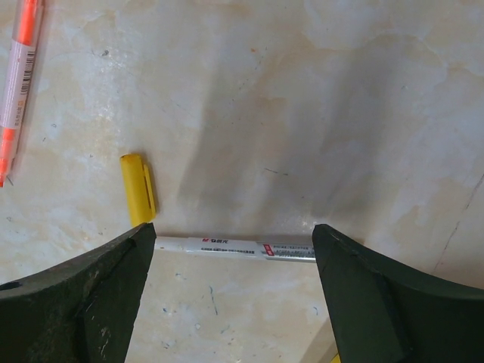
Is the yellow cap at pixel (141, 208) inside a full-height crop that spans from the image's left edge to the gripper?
yes
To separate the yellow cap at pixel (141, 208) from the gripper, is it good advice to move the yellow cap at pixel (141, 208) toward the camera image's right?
no
